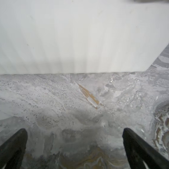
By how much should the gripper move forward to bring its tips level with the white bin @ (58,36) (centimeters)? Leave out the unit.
6.7
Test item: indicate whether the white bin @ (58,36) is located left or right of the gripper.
left
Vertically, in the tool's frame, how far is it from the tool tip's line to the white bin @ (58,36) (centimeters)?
up 7.2
